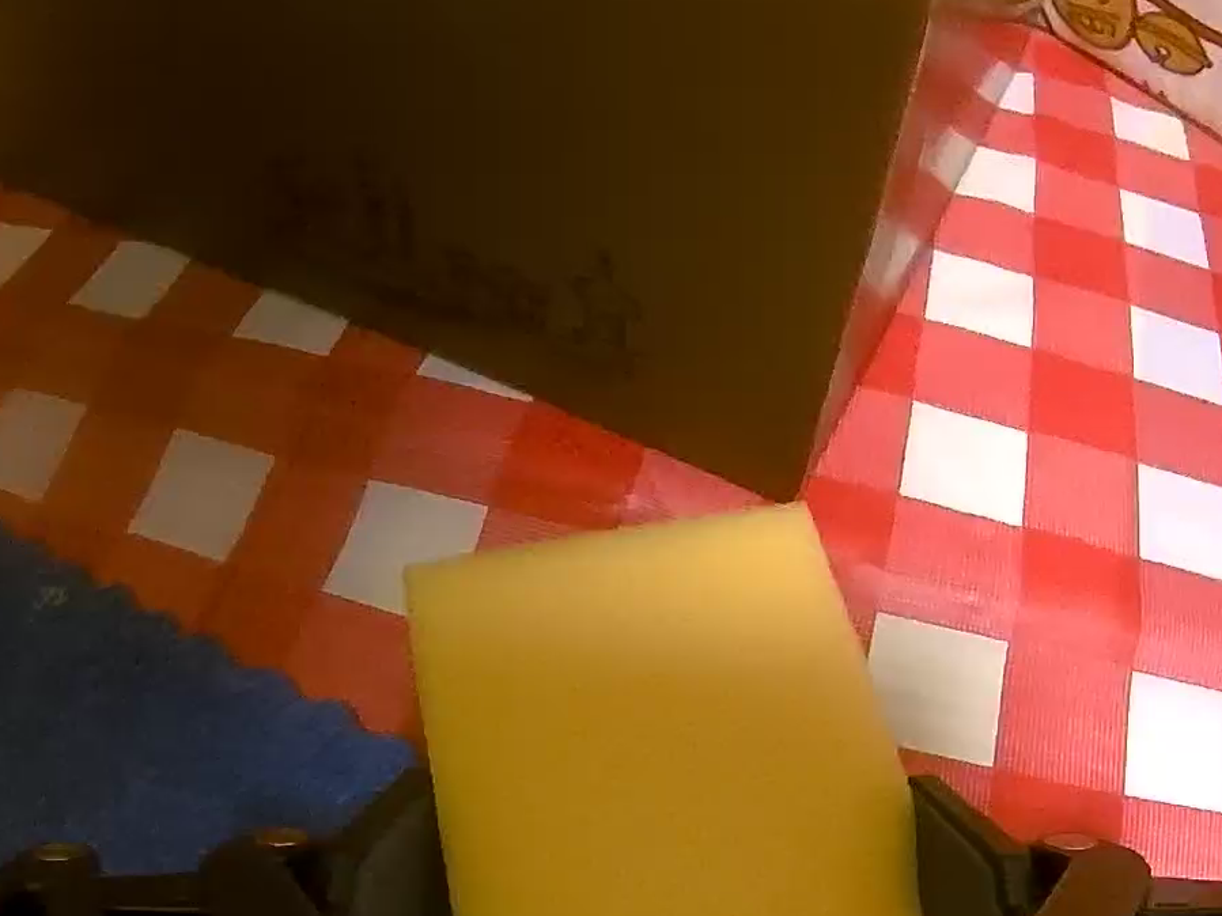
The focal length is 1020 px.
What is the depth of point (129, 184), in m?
0.224
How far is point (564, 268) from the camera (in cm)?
18.0
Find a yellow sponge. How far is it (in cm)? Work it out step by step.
Position in the image: (673, 801)
Endpoints: (448, 863), (906, 789)
Size in the image = √((906 − 448)² + (863 − 789)²) = 464 px
Real size ≈ 6.2 cm
Distance from the camera = focal length × real size ÷ size in the image = 1020 × 6.2 ÷ 464 = 13.6 cm
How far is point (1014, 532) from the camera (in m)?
0.210
